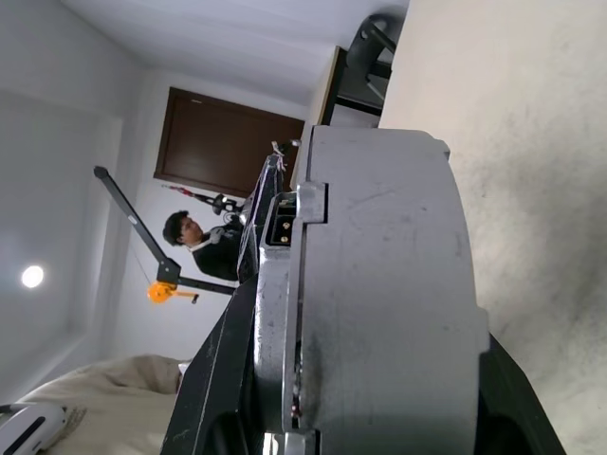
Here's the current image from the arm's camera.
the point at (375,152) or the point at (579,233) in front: The point at (375,152).
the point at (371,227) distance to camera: 6.6 cm.
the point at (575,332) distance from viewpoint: 16.3 cm.
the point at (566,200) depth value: 18.8 cm.
